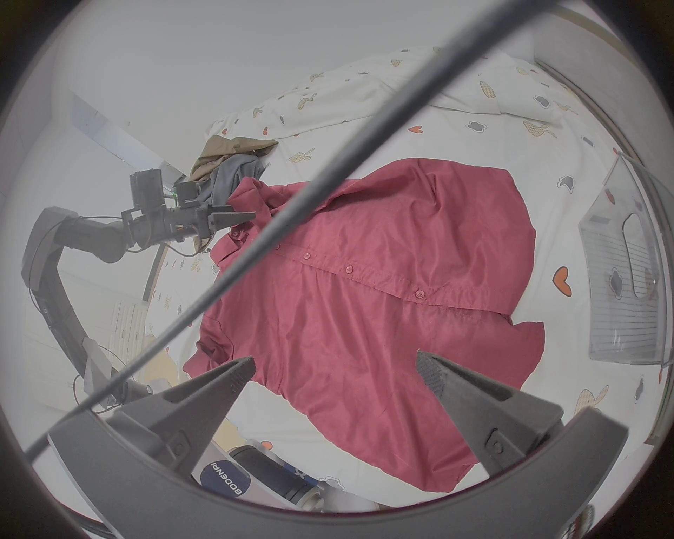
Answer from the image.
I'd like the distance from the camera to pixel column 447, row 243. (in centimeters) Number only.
22.6
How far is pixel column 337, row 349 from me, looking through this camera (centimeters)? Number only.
24.7
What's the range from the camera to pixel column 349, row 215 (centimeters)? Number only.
31.9
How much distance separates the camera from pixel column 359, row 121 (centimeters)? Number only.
43.4
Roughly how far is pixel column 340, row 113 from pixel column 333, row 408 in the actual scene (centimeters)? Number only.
71.6
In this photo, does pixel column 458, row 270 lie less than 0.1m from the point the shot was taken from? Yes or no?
no
